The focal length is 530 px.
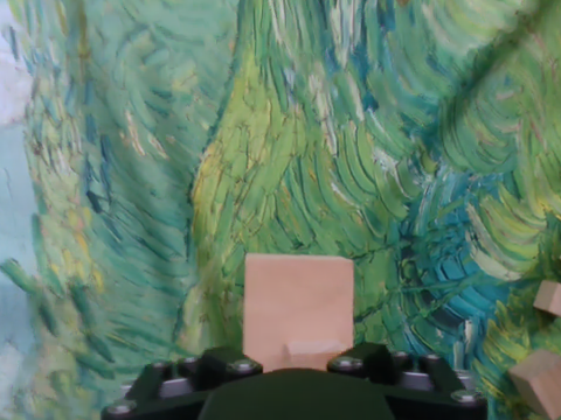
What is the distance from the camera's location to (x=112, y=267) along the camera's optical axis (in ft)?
1.129

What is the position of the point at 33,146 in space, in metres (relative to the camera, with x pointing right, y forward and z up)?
(-0.156, 0.342, 0.040)

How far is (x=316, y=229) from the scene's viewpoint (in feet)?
1.160

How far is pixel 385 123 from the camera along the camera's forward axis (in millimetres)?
357

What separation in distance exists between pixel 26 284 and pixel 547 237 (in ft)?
1.131

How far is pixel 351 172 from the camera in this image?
0.355 metres

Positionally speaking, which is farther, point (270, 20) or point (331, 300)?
point (270, 20)

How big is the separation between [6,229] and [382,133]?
250 mm

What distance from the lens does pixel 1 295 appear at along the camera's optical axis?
1.117ft

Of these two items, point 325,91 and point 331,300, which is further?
point 325,91

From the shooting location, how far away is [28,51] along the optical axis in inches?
13.43

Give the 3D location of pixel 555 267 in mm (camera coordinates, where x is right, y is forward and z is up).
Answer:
(191, 360, -40)

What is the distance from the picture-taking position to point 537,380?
1.094 ft

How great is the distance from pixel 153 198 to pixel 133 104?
6.2 centimetres

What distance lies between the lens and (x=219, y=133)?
0.351 meters

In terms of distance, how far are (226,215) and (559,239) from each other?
23.0cm

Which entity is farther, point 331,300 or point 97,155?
point 97,155

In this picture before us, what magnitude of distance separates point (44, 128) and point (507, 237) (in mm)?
314

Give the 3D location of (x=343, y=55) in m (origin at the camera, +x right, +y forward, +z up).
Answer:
(0.043, 0.356, 0.105)

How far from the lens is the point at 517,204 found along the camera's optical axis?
360 mm

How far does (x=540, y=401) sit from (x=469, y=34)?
0.247 metres
